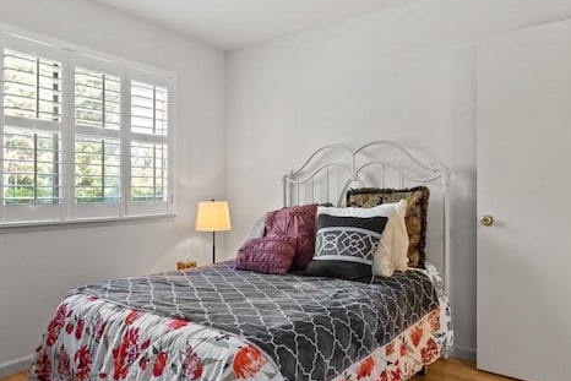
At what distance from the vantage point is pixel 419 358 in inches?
97.5

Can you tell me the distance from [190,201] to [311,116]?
4.42 feet

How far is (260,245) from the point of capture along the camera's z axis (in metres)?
2.86

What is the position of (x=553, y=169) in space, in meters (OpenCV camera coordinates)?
(1.58, -0.12, 2.63)

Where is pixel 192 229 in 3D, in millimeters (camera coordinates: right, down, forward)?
(-858, 361, 4014)

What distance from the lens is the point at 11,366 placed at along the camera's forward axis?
2.72m

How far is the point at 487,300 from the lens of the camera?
2836 millimetres

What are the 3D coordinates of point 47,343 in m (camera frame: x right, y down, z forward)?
(-1.18, 0.75, 2.13)

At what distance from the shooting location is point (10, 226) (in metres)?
2.69

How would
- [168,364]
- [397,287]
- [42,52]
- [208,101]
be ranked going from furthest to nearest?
1. [208,101]
2. [42,52]
3. [397,287]
4. [168,364]

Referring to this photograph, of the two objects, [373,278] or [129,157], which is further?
[129,157]

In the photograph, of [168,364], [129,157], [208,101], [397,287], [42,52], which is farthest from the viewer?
[208,101]

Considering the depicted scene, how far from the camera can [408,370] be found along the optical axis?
2.36 metres

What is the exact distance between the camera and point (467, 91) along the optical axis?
121 inches

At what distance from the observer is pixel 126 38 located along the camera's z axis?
11.2 ft

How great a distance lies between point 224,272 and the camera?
2752 millimetres

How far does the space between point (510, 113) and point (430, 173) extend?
0.66m

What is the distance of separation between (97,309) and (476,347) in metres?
2.44

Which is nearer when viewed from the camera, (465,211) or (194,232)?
(465,211)

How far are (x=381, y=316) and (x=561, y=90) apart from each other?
5.68 ft

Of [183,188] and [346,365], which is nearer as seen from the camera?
[346,365]

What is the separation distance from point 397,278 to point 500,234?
0.81 meters

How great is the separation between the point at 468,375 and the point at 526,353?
0.37 metres
